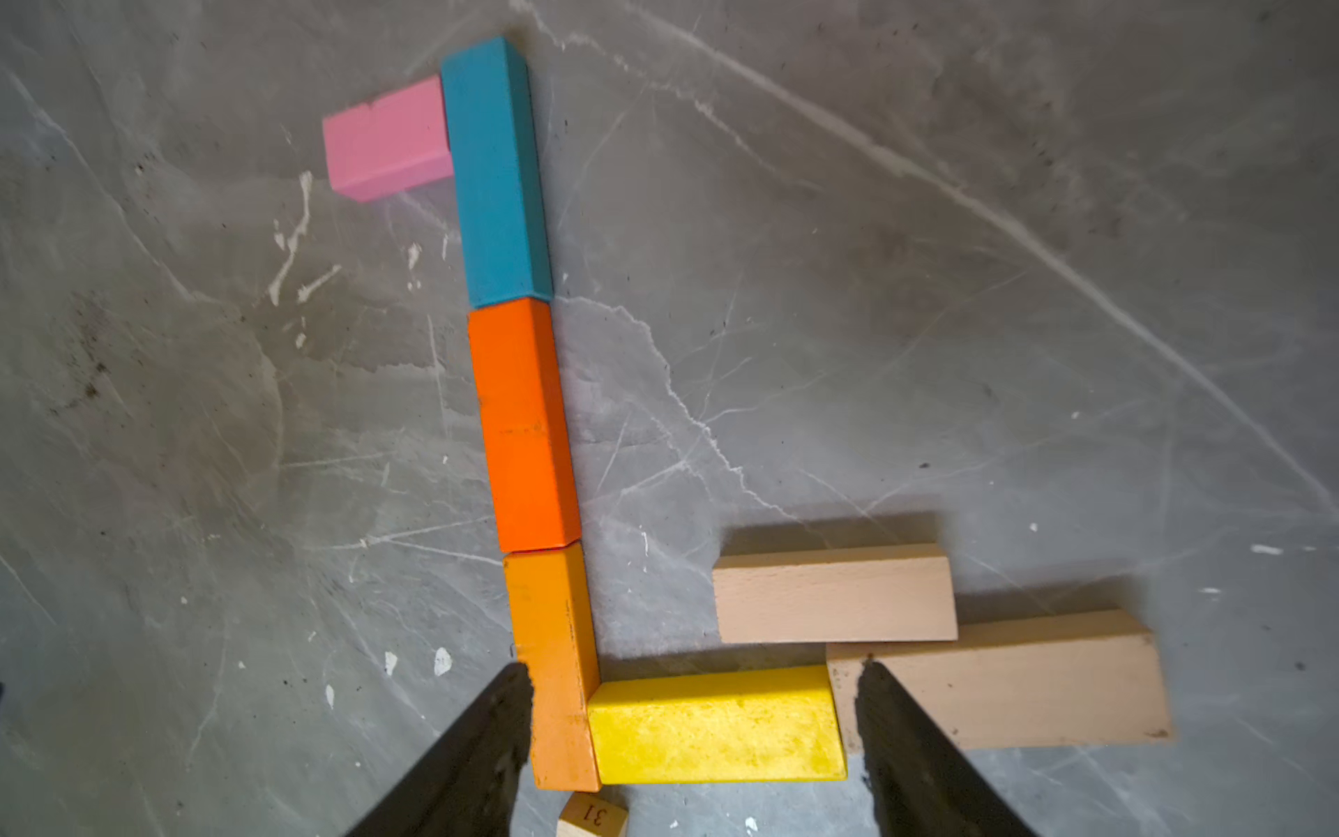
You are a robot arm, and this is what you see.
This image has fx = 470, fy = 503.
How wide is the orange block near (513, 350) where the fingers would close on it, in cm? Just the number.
3.3

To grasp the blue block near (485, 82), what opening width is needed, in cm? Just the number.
3.3

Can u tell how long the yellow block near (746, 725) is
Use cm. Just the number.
9.0

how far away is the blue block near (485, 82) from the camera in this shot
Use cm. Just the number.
18.0

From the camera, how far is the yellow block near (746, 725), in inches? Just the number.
6.5

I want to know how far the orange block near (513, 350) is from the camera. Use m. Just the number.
0.182

